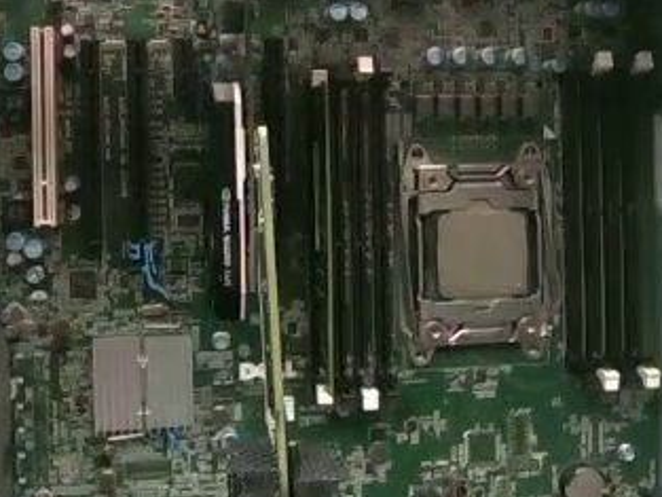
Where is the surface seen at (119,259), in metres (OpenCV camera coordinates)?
(-0.095, 0.005, 0.370)

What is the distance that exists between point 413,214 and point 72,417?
17.9 cm

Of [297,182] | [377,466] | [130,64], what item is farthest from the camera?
[377,466]

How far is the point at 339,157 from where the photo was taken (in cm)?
38.5

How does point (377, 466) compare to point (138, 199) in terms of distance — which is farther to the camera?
point (377, 466)

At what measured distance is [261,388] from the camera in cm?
39.2

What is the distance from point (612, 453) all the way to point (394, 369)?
11.8 centimetres

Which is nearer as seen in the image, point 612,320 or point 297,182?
point 297,182

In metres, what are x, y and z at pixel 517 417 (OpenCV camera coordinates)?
(0.087, 0.079, 0.421)

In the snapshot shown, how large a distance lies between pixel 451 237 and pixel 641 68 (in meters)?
0.12

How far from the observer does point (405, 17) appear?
0.39 meters

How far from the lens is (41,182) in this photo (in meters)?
0.34

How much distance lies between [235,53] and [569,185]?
0.613 feet

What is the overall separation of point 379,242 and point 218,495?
0.449 feet

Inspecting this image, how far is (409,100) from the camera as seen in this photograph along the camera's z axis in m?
0.39

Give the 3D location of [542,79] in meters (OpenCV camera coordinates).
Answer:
(0.100, -0.081, 0.408)

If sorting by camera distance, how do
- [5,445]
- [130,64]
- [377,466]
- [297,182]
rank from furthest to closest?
[377,466] → [297,182] → [130,64] → [5,445]

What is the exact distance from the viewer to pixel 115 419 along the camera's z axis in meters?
0.37

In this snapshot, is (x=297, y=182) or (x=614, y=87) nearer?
(x=297, y=182)

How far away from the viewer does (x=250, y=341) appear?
388 mm

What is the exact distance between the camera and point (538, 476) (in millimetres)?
427

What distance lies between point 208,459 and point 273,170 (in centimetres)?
13.5

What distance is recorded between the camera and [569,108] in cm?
41.2
